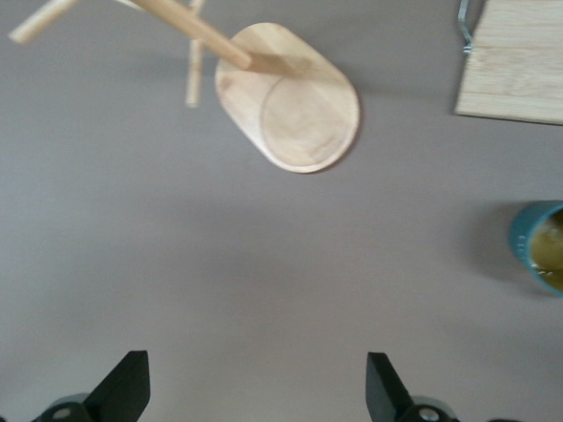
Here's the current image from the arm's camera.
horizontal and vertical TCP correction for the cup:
right by 29 centimetres, up by 4 centimetres
